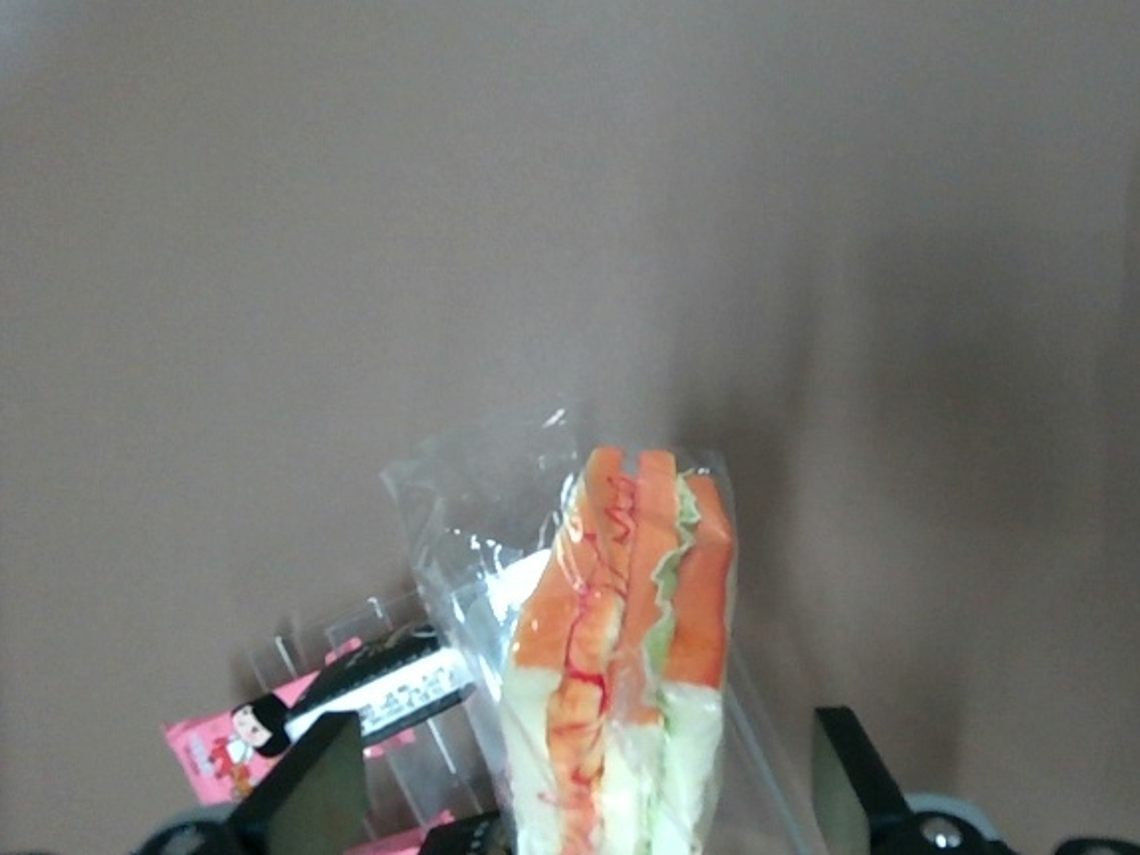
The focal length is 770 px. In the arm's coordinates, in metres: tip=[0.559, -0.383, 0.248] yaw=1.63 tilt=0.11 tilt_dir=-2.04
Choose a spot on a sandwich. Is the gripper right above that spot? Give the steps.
Sandwich: pixel (617, 671)
Spot straight below the gripper: (604, 693)
Gap right in the picture ≈ 0.002 m
Gap up in the picture ≈ 0.005 m
Picture right, in the arm's axes = (cos(yaw), sin(yaw)) = (cos(1.63), sin(1.63)) = (-0.059, 0.998)
Picture up, in the arm's axes = (-sin(yaw), cos(yaw)) = (-0.998, -0.059)
Move = gap right × picture right + gap up × picture up = 0.002 × (-0.059, 0.998) + 0.005 × (-0.998, -0.059) = (-0.005, 0.002) m
Goal = tip + move = (0.559, -0.383) + (-0.005, 0.002) = (0.554, -0.381) m
Length of the move = √((-0.005)² + 0.002²) = 0.005 m
Lined up (within 0.02 m)? 0.005 < 0.02, so yes
